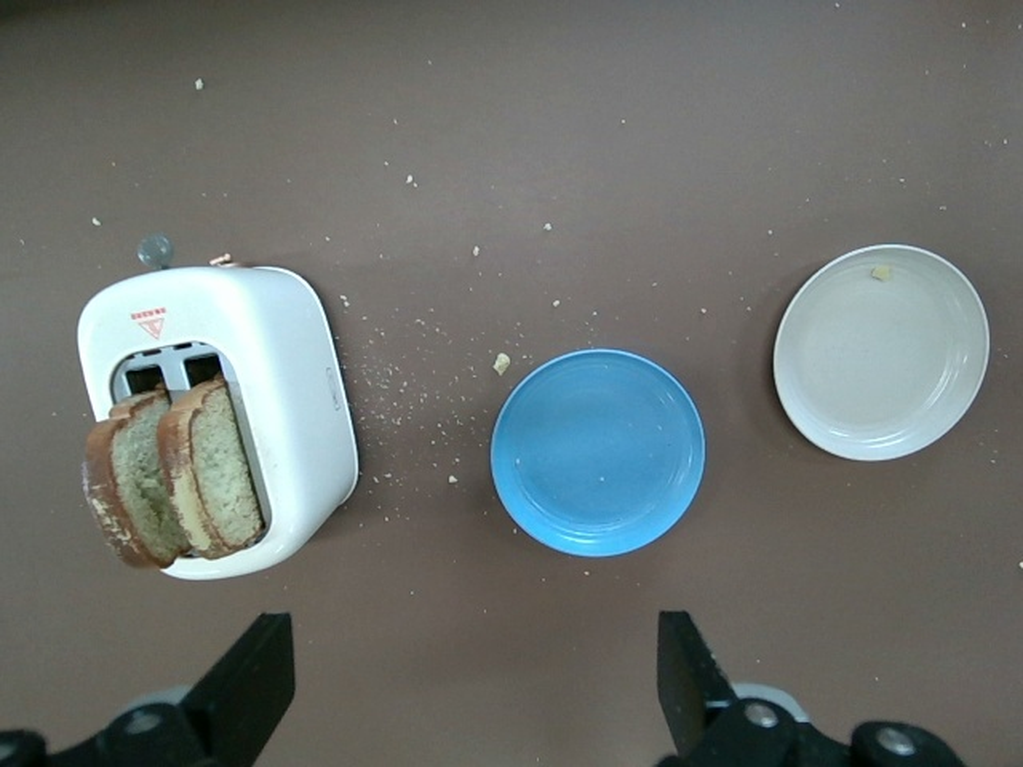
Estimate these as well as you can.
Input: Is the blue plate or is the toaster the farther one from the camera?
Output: The blue plate.
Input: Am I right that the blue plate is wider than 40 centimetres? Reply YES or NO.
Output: NO.
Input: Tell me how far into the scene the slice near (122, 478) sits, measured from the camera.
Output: 36.9 centimetres.
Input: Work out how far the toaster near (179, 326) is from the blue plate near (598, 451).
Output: 36.7 centimetres.
